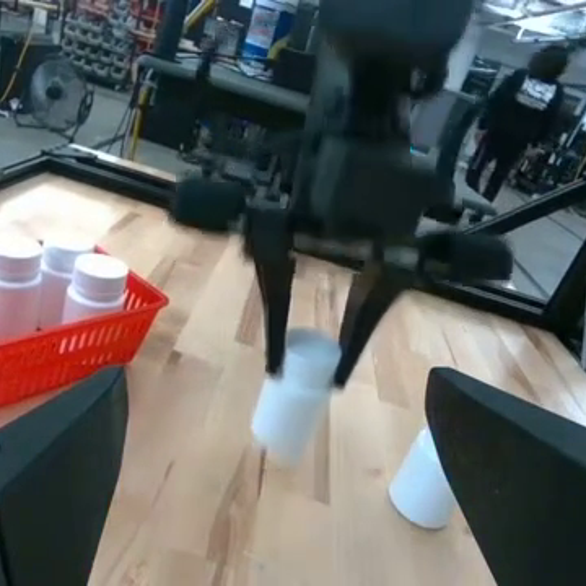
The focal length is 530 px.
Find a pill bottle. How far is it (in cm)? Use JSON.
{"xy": [8, 274], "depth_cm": 33.5}
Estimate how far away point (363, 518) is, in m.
0.318
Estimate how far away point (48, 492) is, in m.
0.071
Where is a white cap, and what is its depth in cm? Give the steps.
Pixel: (100, 274)
Endpoints: (73, 272), (126, 282)
Size in pixels = √((126 − 73)² + (282 − 272)²) = 54 px
Actual size ≈ 3.4 cm
Distance = focal length × actual size / size in pixels = 530 × 3.4 / 54 = 33.4 cm
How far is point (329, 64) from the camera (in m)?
0.280
